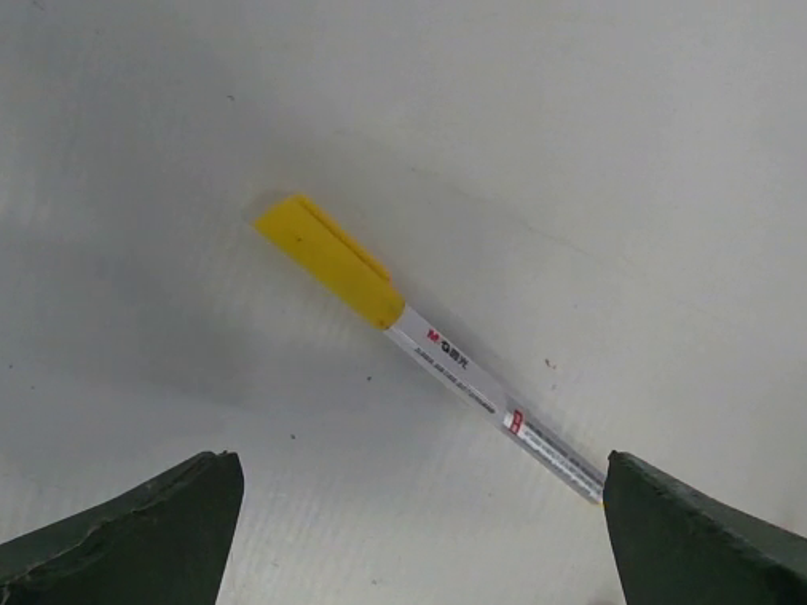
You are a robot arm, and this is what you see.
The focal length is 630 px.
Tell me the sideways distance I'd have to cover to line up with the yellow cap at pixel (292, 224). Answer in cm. left: 3.1 cm
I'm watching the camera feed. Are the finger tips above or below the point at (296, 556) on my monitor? above
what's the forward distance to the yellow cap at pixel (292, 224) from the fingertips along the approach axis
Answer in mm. ~44 mm
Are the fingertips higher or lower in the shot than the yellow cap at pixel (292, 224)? lower
